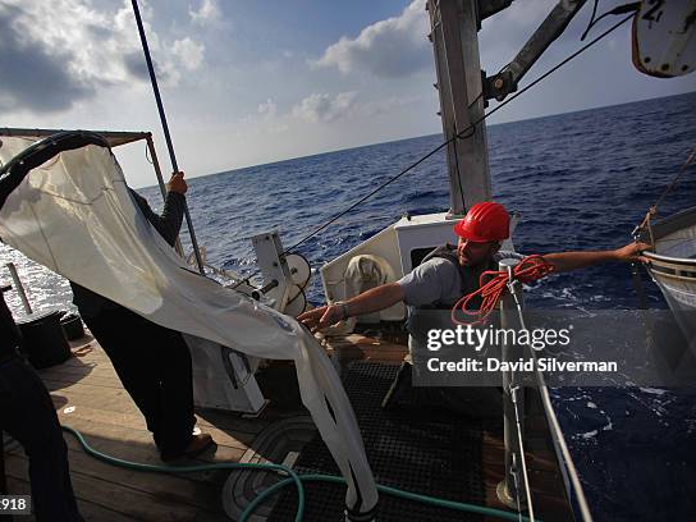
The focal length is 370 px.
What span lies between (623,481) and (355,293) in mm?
3653

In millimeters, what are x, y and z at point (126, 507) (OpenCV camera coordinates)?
(-1717, 1906, 2812)

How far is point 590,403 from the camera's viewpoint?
17.3 ft

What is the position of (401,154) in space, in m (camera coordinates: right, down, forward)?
(8.87, -17.84, 61.51)

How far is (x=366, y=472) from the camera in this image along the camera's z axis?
6.25 ft

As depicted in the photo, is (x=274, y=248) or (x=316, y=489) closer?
(x=316, y=489)

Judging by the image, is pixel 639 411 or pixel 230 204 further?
pixel 230 204

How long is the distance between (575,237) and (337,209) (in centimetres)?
1355

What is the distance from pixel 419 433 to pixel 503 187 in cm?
2016

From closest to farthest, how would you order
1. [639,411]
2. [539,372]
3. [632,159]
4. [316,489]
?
1. [539,372]
2. [316,489]
3. [639,411]
4. [632,159]

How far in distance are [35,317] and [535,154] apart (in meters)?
36.2

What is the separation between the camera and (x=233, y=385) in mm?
3528

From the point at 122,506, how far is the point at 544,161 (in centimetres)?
3104

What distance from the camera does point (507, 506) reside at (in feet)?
7.87

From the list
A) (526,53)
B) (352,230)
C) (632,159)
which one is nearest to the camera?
(526,53)

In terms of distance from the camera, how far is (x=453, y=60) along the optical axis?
434 cm

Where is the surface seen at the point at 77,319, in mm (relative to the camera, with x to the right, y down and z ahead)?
(-4940, 1063, 6622)

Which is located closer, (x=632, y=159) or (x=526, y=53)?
(x=526, y=53)

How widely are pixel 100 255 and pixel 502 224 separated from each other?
241 centimetres

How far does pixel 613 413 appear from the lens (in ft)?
16.2

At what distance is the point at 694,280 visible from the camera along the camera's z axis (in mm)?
2632

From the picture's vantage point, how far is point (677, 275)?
2702 millimetres

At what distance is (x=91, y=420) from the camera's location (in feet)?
13.2
